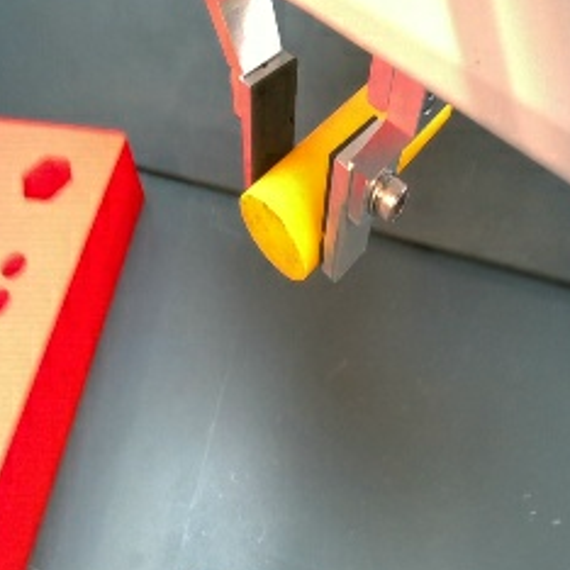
From the camera, how far is the peg at pixel (303,196)? -> The peg at pixel (303,196) sits about 136mm away.
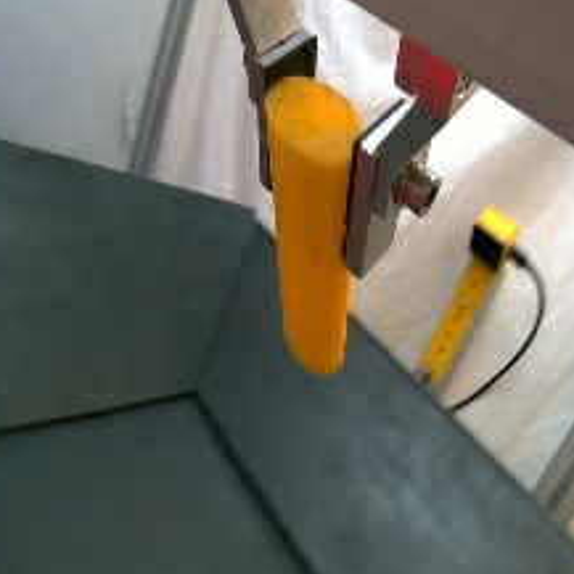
From the camera, how far is the spot at pixel (194,70)? -> The spot at pixel (194,70) sits about 903mm away.
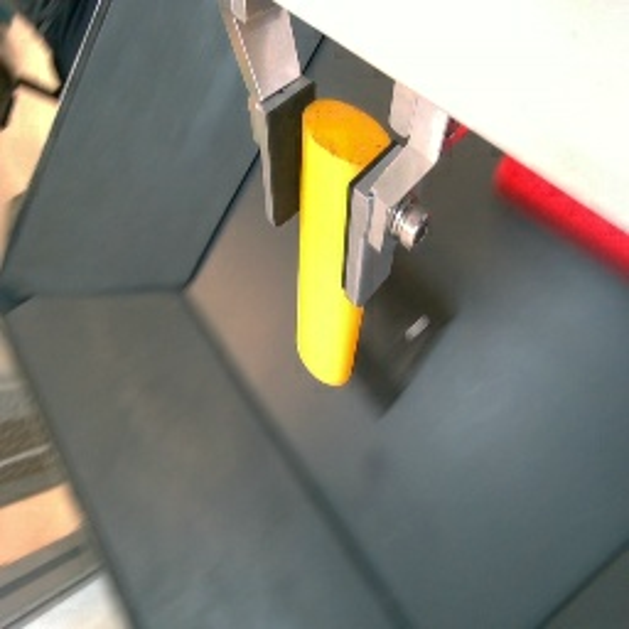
From the camera, how far is the red strip at pixel (561,214)? -> The red strip at pixel (561,214) sits about 323mm away.
